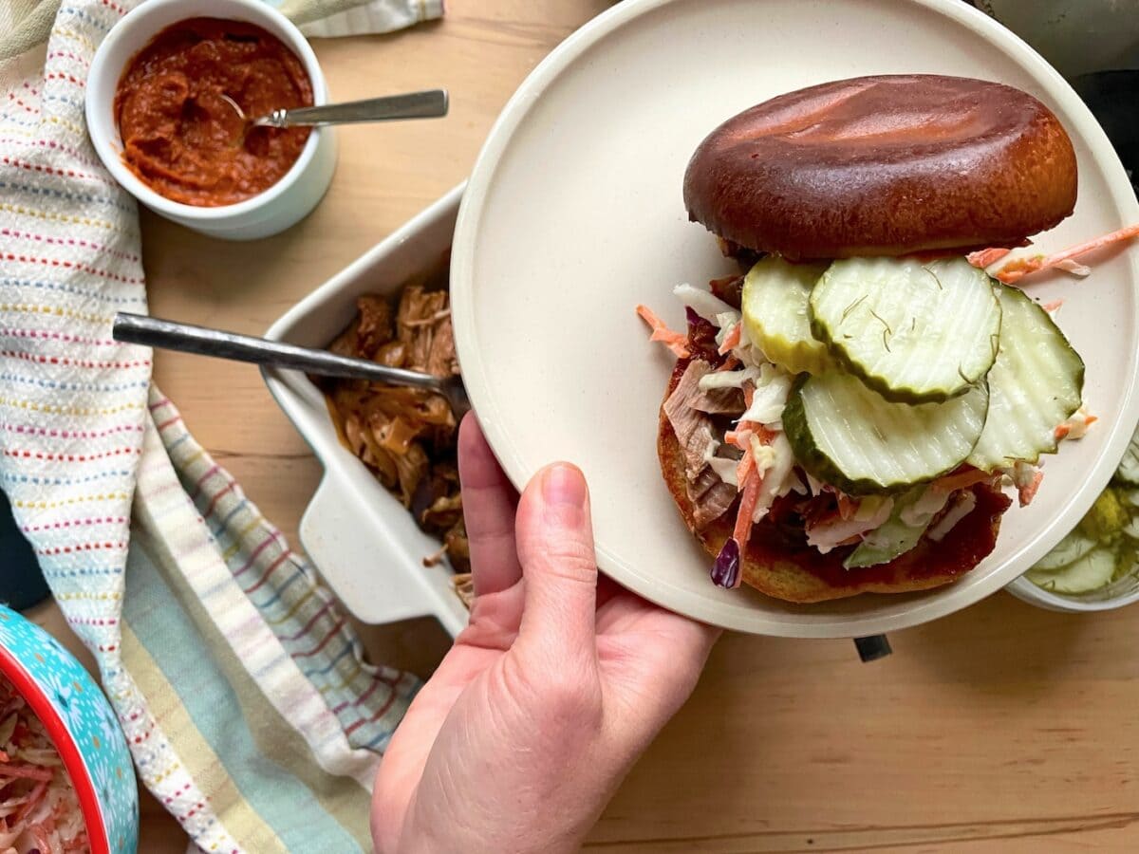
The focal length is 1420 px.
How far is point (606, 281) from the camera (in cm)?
46.8
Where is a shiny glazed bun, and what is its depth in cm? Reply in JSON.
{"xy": [883, 170], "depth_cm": 39.5}
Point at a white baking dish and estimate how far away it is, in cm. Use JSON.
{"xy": [347, 489], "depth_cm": 48.9}
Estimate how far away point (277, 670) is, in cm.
50.8
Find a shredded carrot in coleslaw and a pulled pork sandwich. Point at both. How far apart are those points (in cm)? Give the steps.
Shredded carrot in coleslaw: at (747, 509), depth ≈ 41.5 cm
Pulled pork sandwich: at (870, 335), depth ≈ 38.7 cm
Gap in the image plane ≈ 5.7 cm
Depth gap = 41.5 - 38.7 = 2.8 cm
Total distance = √(gap in the image plane² + depth gap²) = √(5.7² + 2.8²) = 6.4 cm
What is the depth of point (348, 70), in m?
0.539
